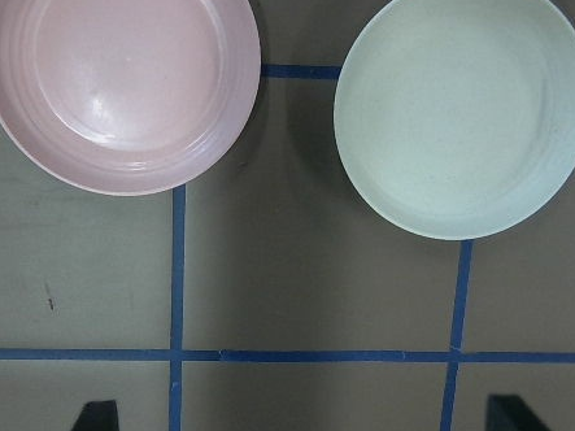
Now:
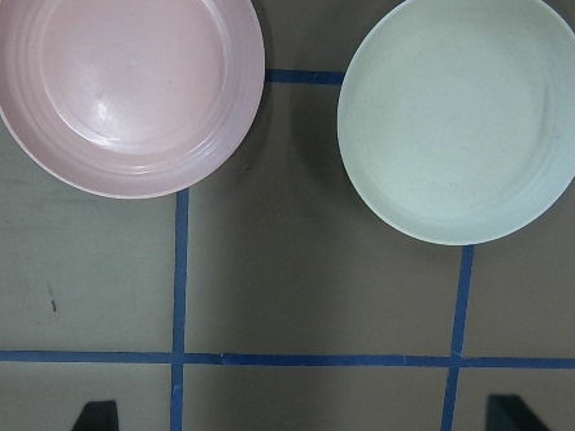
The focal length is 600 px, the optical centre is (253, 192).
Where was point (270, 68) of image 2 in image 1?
[266, 63]
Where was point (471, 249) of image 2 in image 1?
[470, 244]
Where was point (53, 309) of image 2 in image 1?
[51, 307]
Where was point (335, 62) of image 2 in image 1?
[331, 57]
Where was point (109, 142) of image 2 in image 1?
[105, 138]
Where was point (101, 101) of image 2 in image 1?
[97, 98]
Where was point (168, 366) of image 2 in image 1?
[166, 364]
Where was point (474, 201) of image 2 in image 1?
[472, 196]
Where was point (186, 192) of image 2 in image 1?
[182, 189]
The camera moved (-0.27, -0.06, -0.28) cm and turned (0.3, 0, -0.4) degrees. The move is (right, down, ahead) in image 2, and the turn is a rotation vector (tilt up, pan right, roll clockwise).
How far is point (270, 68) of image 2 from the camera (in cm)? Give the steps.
Same point in image 1: (266, 63)
Lens distortion: small
Without the rotation = (266, 63) rotated by (-0.3, 0, 0.4) degrees = (267, 66)
Shift in x = 267 - 270 = -3 px, too small to triangulate
Depth ≈ 47.3 cm
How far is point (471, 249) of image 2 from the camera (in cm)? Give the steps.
Same point in image 1: (470, 244)
Lens distortion: small
Without the rotation = (470, 244) rotated by (-0.3, 0, 0.4) degrees = (470, 249)
Shift in x = 470 - 471 = -1 px, too small to triangulate
Depth ≈ 51.3 cm
